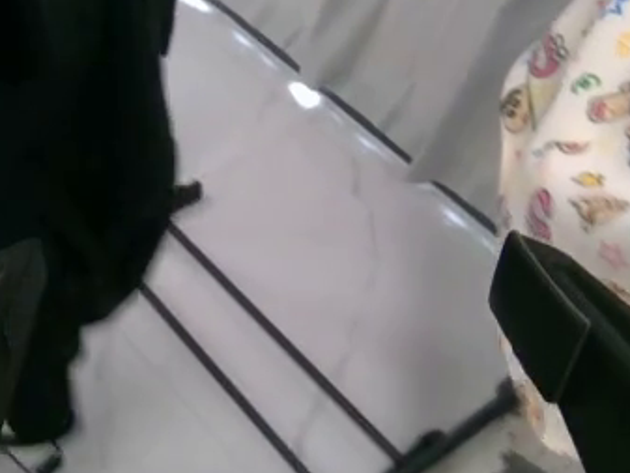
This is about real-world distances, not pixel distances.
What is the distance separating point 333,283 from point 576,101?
0.80 m

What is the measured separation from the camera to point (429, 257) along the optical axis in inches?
58.89

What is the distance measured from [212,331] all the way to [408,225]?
1.943 feet

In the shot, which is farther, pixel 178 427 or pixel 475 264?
pixel 475 264

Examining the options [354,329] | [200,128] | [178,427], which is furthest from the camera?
[200,128]

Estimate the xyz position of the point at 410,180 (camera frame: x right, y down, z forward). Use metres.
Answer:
(0.240, -0.143, 1.622)

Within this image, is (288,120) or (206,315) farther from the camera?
(288,120)

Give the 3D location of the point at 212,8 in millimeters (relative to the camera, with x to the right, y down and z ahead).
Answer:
(-304, -671, 1790)

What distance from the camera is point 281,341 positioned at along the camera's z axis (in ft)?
4.01

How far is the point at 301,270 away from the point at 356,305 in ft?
0.46

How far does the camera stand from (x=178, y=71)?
1590 mm

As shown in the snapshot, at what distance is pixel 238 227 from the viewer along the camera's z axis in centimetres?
136.4

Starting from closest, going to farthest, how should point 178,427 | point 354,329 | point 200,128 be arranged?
point 178,427, point 354,329, point 200,128

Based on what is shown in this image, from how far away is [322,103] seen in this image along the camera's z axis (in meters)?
1.70

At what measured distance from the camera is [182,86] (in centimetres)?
156.5

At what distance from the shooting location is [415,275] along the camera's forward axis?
144.7cm

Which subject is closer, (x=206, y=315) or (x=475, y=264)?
(x=206, y=315)

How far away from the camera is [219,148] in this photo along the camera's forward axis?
148.6 cm

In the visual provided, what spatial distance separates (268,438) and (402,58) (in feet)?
3.23

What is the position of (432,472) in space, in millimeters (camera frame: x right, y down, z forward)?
(178, 359, 938)

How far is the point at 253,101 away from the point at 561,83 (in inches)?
42.90

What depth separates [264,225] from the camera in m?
1.39

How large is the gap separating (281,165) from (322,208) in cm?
15.4
